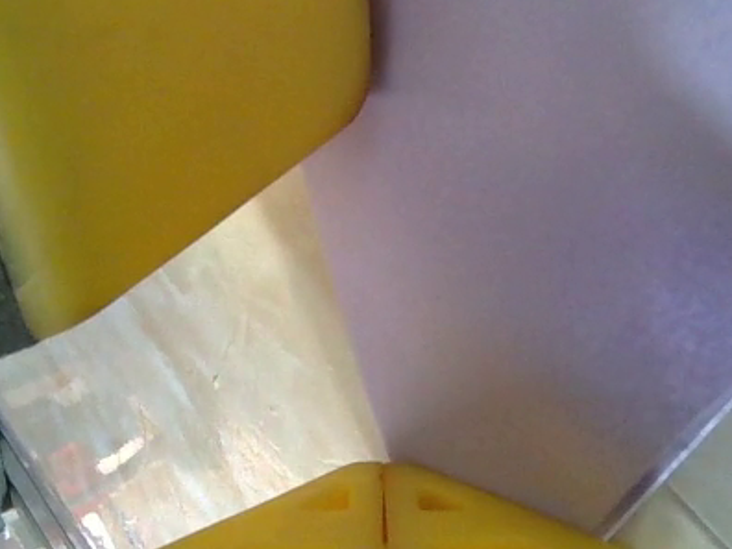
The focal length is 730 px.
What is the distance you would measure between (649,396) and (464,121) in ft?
0.097

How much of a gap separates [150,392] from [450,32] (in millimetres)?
113

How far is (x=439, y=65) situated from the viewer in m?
0.068

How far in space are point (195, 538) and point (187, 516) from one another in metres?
0.094

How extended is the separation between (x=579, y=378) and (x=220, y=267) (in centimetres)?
6.3

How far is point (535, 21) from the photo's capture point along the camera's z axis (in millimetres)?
59

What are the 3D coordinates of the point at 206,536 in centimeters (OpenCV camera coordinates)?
(-1.6, 2.6, 7.4)

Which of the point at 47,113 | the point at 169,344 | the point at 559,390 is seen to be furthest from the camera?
the point at 169,344

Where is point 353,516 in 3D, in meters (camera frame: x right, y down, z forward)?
(-0.001, 0.025, 0.077)

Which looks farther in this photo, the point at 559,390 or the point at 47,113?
the point at 559,390

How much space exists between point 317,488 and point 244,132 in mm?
42

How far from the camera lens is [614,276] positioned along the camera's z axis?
0.201ft

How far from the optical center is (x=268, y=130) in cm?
6.6

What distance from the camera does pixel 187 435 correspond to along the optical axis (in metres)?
0.146

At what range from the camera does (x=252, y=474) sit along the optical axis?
0.129 meters

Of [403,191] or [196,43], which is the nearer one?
[196,43]

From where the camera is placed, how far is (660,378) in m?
0.061

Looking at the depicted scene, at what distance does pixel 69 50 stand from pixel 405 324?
0.048 m

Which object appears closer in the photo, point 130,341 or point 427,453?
point 427,453

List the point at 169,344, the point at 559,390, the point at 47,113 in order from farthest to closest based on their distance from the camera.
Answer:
the point at 169,344 > the point at 559,390 > the point at 47,113

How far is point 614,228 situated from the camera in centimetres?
6.0

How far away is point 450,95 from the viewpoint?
2.68 inches

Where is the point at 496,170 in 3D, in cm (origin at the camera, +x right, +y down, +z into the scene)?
(1.2, -1.0, 6.7)
